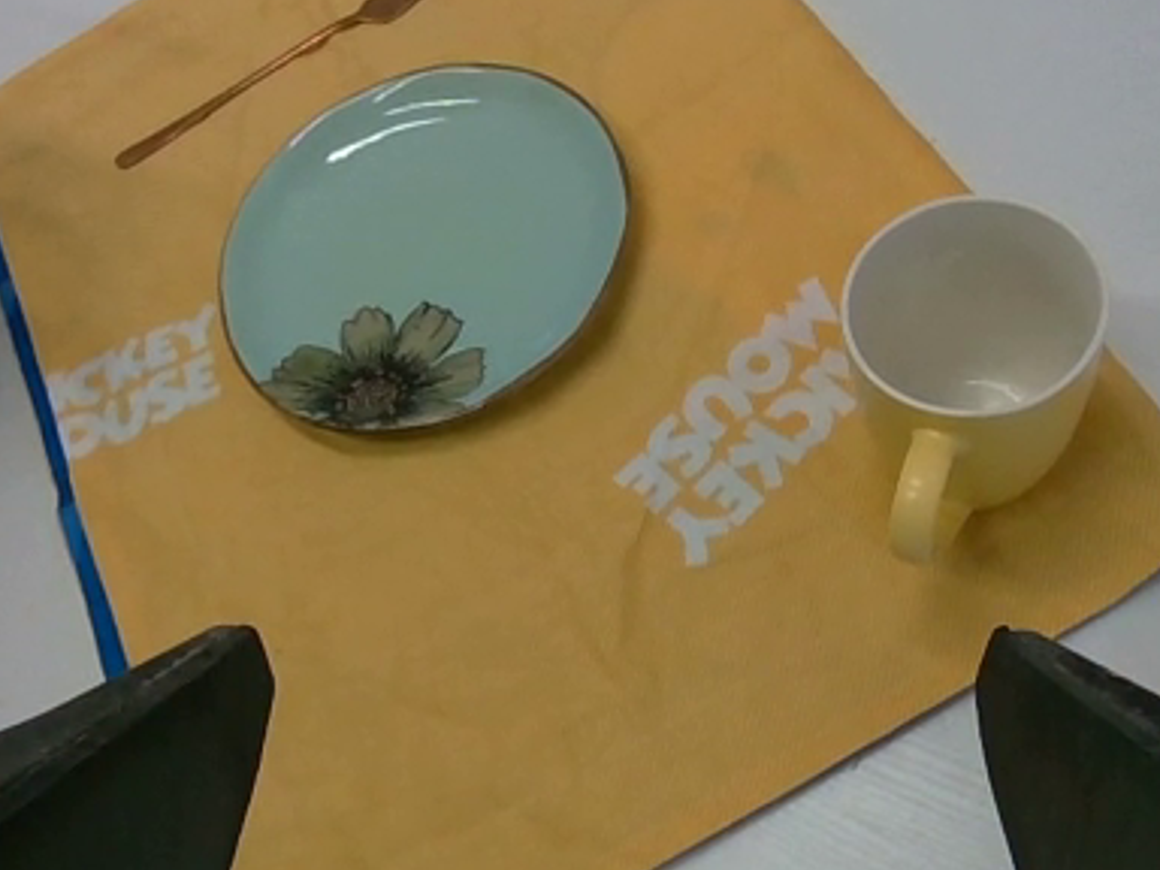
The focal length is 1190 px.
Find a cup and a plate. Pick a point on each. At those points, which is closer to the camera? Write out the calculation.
Cup: pixel (974, 333), depth ≈ 43.0 cm
Plate: pixel (433, 243), depth ≈ 54.8 cm
Depths: 43.0 < 54.8
Closer: cup
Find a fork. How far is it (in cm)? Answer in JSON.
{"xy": [385, 4], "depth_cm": 63.0}
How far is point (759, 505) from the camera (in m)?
0.461
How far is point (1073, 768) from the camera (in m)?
0.115
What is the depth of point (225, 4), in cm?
66.4
